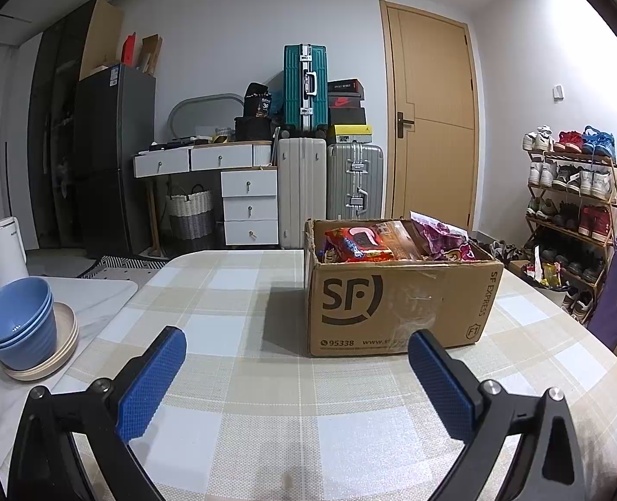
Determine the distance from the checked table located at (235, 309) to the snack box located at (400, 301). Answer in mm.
Roughly 216 mm.
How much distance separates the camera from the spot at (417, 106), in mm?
Roughly 2094 mm.
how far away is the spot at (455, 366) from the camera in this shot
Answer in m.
Roughly 0.074 m.
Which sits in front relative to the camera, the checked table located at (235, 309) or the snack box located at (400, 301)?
The snack box.
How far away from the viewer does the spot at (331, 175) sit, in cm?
Roughly 166.8 cm.
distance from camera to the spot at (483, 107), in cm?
Roughly 211.9 cm.
